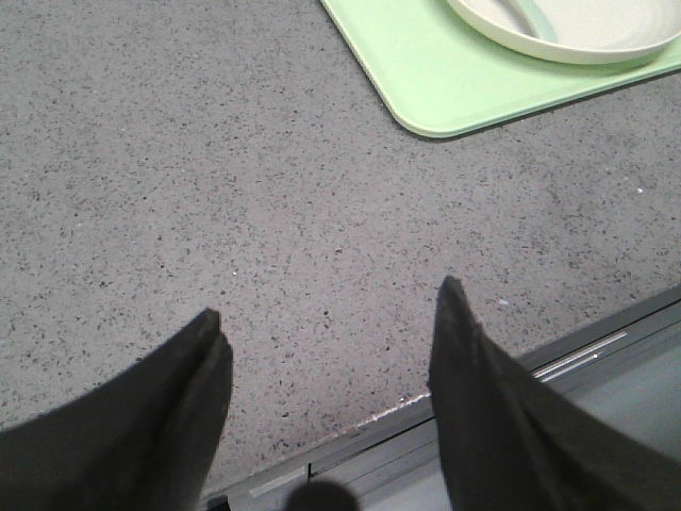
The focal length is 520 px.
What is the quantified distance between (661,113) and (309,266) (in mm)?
298

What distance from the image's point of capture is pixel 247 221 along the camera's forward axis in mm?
328

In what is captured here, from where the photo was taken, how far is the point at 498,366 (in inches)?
3.57

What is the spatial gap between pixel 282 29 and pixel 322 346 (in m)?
0.274

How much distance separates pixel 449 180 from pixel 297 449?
196mm

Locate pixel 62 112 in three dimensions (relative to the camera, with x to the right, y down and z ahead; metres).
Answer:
(-0.196, -0.084, 0.370)

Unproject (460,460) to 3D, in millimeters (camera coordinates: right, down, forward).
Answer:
(23, 44, 101)

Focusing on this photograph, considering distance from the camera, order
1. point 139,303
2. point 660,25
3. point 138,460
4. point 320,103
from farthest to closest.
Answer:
point 660,25
point 320,103
point 139,303
point 138,460

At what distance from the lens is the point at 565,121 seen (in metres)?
0.390

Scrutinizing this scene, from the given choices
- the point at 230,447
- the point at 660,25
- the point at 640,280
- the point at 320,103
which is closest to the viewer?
the point at 230,447

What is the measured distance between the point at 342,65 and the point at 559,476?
0.379 meters

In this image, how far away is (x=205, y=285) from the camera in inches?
11.92

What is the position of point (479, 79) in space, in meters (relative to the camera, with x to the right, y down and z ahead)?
(0.107, -0.118, 0.407)

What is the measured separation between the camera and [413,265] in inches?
12.47

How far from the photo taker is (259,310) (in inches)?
11.65

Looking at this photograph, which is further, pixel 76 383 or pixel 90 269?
pixel 90 269

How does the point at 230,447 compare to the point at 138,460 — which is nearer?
the point at 138,460

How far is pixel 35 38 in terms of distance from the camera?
410 millimetres

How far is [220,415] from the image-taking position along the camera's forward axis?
10.6cm

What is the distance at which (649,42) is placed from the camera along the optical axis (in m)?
0.432

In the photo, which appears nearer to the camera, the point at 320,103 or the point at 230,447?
the point at 230,447

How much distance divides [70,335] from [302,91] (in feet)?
0.749
